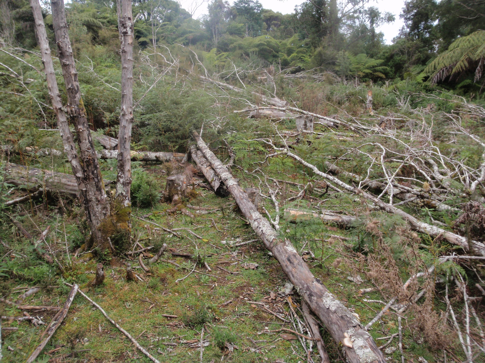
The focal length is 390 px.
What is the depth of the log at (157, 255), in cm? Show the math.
Endpoints: (166, 244), (150, 263)
Real span: about 21.7 cm
Span in pixels = sqrt((166 - 150)^2 + (263 - 244)^2) = 25 px
Distance from the camera = focal length * real span / span in pixels = 390 * 21.7 / 25 = 338.5 cm
